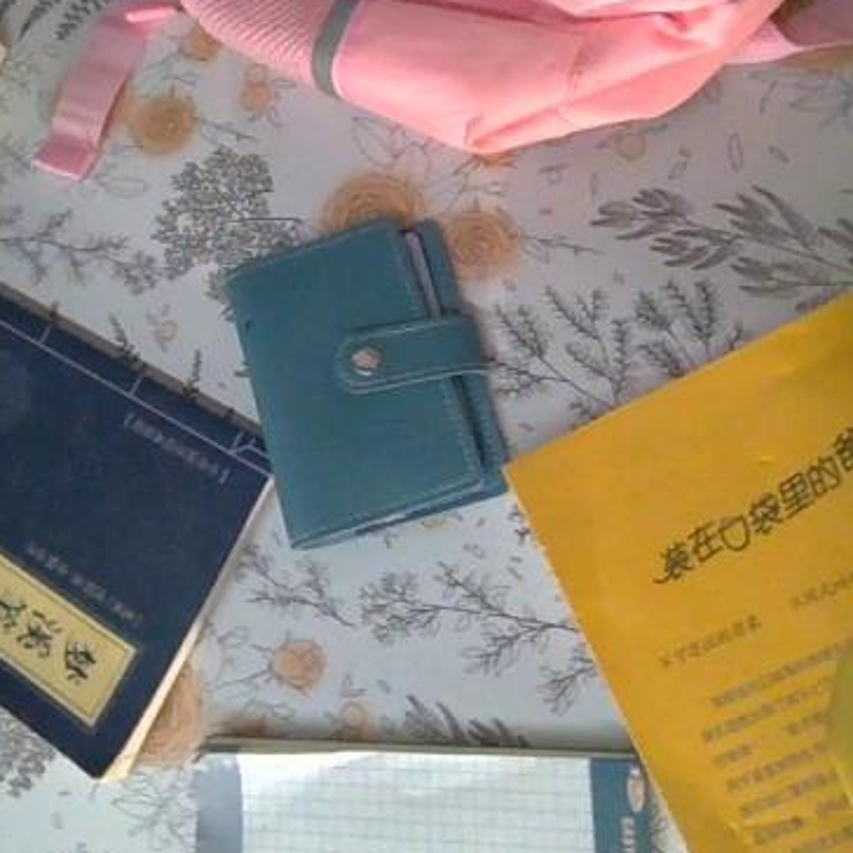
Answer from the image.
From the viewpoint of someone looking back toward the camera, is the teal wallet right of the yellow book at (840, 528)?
yes

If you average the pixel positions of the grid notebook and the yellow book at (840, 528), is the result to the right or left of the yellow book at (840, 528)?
left

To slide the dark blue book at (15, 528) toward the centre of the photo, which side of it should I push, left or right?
left

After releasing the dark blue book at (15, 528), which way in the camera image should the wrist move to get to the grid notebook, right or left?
right

